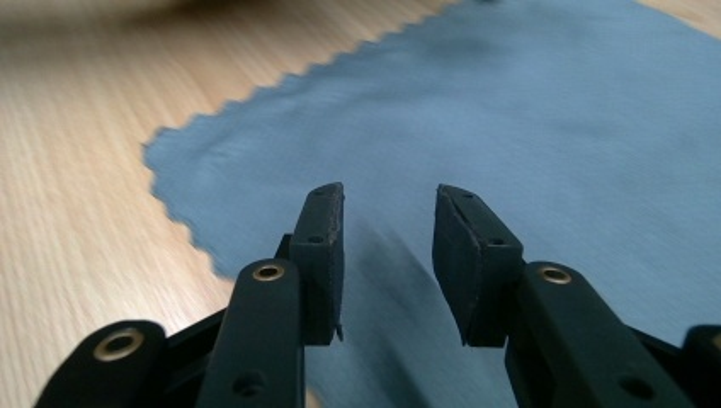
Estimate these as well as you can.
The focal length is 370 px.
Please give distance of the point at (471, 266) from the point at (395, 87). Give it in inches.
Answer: The direct distance between the point at (471, 266) and the point at (395, 87) works out to 4.2 inches.
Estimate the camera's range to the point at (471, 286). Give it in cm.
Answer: The point at (471, 286) is at a depth of 7.5 centimetres.
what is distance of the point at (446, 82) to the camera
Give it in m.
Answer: The camera is separated from the point at (446, 82) by 0.163 metres.
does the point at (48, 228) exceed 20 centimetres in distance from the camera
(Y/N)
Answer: N
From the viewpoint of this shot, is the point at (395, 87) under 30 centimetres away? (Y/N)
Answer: Y
